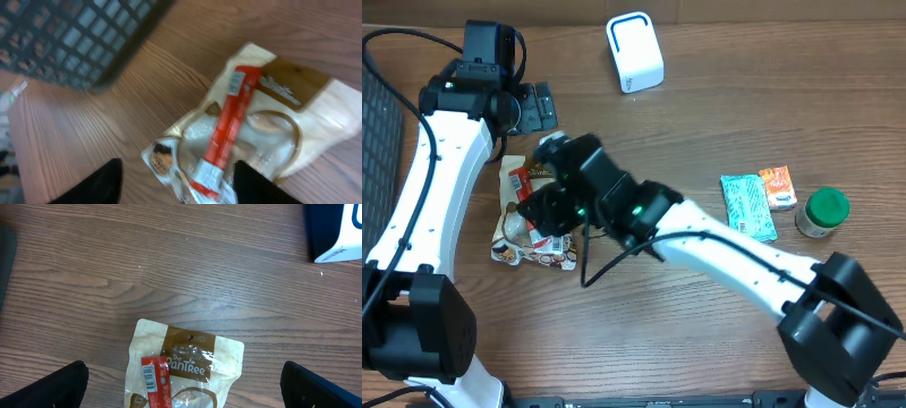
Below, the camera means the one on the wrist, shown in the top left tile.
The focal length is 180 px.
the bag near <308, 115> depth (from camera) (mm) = 184
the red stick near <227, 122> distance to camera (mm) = 208
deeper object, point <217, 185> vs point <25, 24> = point <25, 24>
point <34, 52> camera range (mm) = 248
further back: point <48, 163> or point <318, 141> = point <48, 163>
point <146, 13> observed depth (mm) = 332
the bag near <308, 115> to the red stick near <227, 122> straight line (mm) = 82
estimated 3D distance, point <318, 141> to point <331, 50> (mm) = 113
